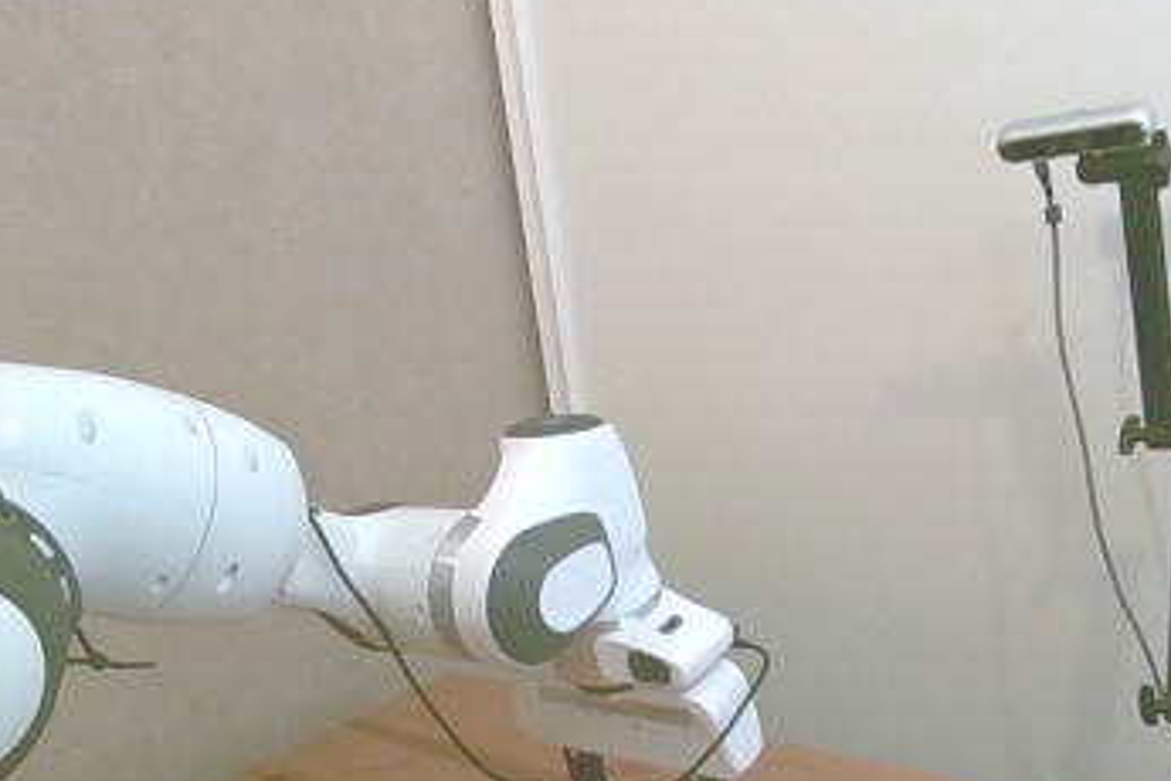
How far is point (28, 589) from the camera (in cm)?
48.6
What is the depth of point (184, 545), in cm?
58.6
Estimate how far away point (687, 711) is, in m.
0.892
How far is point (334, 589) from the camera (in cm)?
81.9
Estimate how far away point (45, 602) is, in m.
0.495
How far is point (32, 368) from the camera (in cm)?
56.3
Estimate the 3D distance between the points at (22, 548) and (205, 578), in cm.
10.7
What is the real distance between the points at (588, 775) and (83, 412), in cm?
53.0
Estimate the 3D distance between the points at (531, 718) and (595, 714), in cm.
6.8
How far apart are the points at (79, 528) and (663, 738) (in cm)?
46.2
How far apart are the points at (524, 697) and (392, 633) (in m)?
0.174
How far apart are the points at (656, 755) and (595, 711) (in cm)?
5.5
